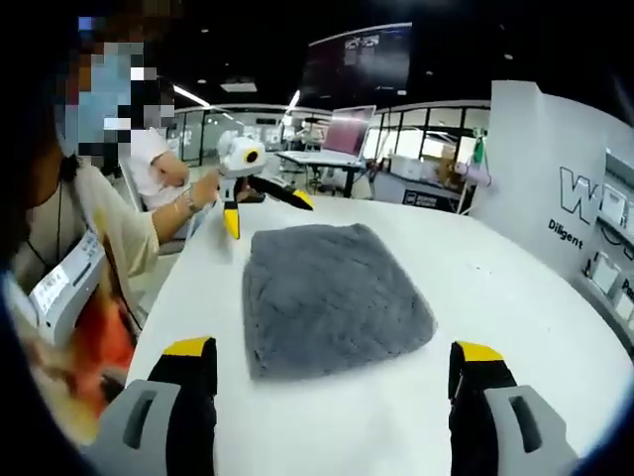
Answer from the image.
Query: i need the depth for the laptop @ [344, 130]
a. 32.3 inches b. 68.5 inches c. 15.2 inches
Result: a. 32.3 inches
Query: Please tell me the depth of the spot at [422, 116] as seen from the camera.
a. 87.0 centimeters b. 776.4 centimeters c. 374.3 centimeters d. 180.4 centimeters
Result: c. 374.3 centimeters
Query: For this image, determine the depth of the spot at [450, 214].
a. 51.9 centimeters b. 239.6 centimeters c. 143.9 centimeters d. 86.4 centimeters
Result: d. 86.4 centimeters
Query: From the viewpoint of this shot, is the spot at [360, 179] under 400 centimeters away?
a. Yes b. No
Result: a. Yes
